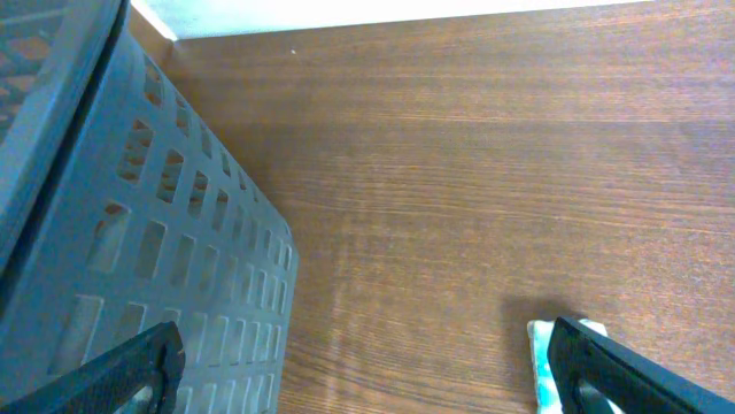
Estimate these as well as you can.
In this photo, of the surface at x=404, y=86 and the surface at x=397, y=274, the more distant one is the surface at x=404, y=86.
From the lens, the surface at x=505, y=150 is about 36.9 centimetres away.
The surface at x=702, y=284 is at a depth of 28.9 centimetres.
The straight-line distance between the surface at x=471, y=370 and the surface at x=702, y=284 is 19.2 centimetres.
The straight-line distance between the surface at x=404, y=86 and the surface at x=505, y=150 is 13.8 centimetres.
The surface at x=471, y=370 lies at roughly 30.7 centimetres from the camera.
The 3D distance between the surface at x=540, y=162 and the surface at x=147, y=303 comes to 33.7 centimetres.
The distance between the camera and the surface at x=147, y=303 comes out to 15.8 centimetres.
